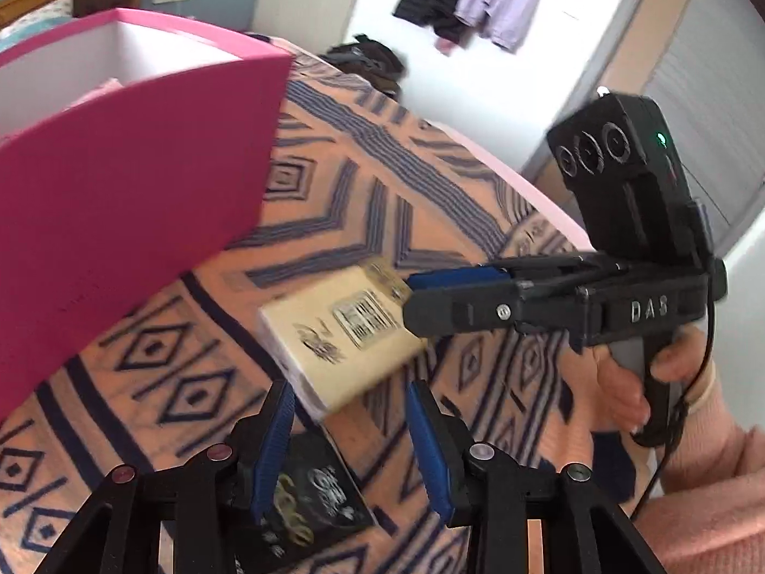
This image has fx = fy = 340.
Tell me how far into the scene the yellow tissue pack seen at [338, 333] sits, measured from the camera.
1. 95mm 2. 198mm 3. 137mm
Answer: 3. 137mm
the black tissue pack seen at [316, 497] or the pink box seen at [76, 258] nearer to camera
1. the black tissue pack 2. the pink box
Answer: 2. the pink box
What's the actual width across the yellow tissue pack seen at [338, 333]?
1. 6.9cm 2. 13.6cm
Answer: 1. 6.9cm
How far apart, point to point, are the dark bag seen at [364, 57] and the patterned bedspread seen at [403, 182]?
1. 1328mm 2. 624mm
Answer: 1. 1328mm
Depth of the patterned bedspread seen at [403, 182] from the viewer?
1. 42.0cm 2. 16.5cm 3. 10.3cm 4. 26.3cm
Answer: 4. 26.3cm
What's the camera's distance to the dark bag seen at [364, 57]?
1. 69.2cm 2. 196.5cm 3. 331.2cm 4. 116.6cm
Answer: 4. 116.6cm
